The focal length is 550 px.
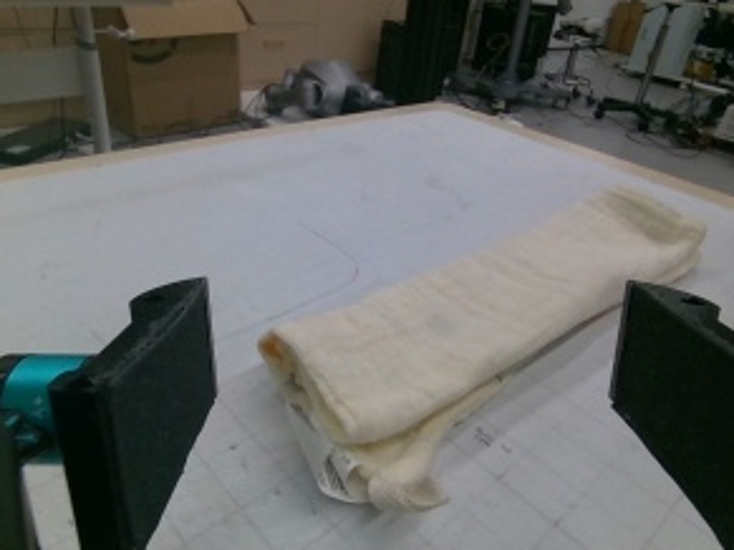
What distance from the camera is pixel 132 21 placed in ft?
6.758

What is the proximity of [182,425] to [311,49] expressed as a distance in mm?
3285

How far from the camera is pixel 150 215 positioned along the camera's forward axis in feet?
1.143

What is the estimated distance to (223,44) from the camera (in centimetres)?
238.2

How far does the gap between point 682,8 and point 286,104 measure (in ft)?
9.424

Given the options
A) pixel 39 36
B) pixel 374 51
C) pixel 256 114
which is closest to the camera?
pixel 39 36

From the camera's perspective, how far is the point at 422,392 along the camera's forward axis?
21.1cm

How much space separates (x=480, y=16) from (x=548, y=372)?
4.210 metres

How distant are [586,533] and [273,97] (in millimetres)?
2731

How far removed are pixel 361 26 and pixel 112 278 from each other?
130.80 inches

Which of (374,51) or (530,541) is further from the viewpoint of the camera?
(374,51)

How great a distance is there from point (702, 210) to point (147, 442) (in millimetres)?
499

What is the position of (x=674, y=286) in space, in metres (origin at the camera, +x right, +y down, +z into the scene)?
(0.192, 0.007, 0.342)

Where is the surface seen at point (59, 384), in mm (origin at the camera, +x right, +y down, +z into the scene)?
(-37, 13, 64)

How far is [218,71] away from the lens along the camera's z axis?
2428mm

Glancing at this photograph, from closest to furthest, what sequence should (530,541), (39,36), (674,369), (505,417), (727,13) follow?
1. (674,369)
2. (530,541)
3. (505,417)
4. (39,36)
5. (727,13)

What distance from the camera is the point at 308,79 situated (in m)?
2.599

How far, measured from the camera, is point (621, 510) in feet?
0.636

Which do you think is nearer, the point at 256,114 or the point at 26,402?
the point at 26,402

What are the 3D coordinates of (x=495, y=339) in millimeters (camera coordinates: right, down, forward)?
(56, 28, 240)

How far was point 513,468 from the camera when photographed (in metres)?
0.206

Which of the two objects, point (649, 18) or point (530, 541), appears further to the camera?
point (649, 18)

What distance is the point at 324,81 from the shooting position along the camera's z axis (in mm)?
2582
